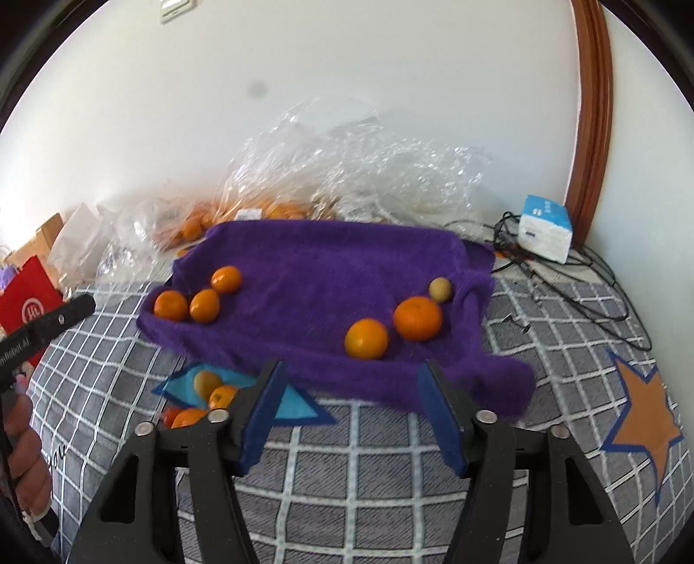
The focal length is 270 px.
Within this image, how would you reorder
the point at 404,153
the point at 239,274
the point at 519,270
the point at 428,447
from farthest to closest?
the point at 404,153, the point at 519,270, the point at 239,274, the point at 428,447

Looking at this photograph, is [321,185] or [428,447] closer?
[428,447]

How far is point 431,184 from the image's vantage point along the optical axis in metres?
0.369

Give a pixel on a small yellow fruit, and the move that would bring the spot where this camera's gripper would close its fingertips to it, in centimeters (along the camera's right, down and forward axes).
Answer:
(440, 288), offset (8.6, -4.3, 12.3)

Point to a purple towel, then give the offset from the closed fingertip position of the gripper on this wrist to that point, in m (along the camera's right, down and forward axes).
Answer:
(321, 260), offset (-0.038, -0.079, 0.195)

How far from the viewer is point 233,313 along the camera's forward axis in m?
0.261

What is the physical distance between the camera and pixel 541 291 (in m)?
0.270

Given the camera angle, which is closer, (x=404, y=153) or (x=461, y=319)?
(x=461, y=319)

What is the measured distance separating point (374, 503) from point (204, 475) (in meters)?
0.132

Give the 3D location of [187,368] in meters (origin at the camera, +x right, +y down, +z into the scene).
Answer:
(-0.156, 0.069, 0.212)

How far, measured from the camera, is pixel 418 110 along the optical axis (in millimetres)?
359

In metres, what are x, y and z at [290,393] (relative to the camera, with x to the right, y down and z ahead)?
(-0.049, 0.078, 0.198)

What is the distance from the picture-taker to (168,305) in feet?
0.764

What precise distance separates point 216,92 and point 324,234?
366mm

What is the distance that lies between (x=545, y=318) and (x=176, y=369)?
383 millimetres

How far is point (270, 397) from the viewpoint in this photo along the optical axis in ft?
0.289

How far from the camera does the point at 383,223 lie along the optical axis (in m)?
0.329

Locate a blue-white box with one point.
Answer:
(544, 227)

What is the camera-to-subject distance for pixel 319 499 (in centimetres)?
13.5

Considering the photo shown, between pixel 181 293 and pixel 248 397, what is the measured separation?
25.2 cm
